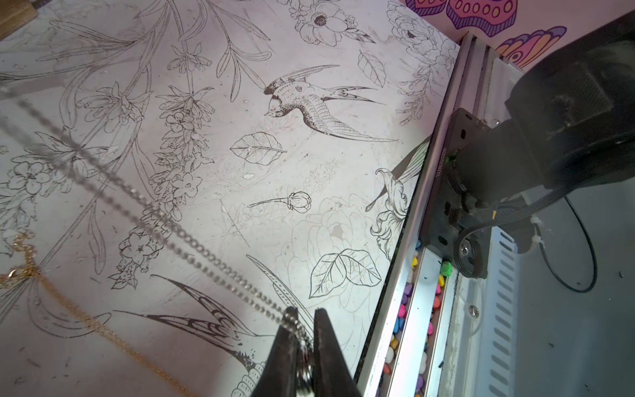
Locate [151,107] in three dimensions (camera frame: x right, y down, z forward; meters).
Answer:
(-0.134, -0.070, 0.193)

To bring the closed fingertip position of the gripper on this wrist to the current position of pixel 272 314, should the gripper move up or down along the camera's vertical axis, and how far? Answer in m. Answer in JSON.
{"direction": "down", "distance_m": 0.032}

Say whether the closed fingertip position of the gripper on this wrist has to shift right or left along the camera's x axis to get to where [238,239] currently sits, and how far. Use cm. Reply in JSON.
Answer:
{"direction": "left", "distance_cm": 5.4}

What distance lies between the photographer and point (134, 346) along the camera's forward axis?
0.136m

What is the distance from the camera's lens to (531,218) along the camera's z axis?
267 millimetres

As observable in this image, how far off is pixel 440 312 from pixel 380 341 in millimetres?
66

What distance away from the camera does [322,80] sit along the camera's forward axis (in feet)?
0.859

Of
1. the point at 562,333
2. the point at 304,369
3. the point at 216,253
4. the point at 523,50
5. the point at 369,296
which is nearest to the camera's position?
the point at 304,369

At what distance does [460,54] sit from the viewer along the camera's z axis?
14.54 inches

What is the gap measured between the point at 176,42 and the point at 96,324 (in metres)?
0.234

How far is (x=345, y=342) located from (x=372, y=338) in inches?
0.96

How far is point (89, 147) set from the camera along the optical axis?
0.168 m

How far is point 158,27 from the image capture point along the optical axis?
0.737 ft

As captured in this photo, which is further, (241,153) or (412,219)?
(412,219)

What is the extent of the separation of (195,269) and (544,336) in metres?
0.322

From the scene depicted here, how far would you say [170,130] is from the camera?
0.190 metres

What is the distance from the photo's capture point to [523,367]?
19.6cm

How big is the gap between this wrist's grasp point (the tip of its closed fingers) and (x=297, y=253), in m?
0.089

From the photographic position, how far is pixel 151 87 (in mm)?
199

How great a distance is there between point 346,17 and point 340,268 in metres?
0.325

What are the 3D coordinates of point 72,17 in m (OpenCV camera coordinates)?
(-0.214, -0.151, 0.202)

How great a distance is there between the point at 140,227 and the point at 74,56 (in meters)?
0.159

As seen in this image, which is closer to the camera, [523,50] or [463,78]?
[463,78]

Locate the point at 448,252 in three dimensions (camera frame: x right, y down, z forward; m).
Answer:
(0.135, 0.052, 0.212)

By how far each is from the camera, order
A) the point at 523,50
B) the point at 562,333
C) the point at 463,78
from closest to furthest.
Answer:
1. the point at 562,333
2. the point at 463,78
3. the point at 523,50

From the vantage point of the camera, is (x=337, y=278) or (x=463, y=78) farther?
(x=463, y=78)

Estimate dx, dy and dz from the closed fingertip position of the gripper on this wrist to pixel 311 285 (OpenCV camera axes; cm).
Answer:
(0.3, 1.8, 8.2)
